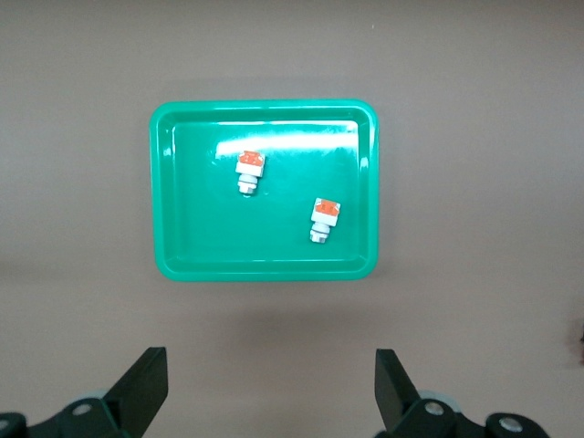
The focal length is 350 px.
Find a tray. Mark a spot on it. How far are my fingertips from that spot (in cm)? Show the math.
Where the fingertips would meet: at (272, 356), depth ≈ 16.4 cm
Tray: at (217, 233), depth ≈ 55.0 cm
Forward = object depth - fingertip depth = 55.0 - 16.4 = 38.6 cm
Right of the fingertips ≈ -11.0 cm
Down from the fingertips ≈ -4.6 cm
Straight-line distance = √(forward² + right² + down²) = √(38.6² + (-11.0)² + (-4.6)²) = 40.4 cm
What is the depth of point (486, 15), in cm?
51.6
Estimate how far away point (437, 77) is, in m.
0.525
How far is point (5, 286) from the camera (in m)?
0.563
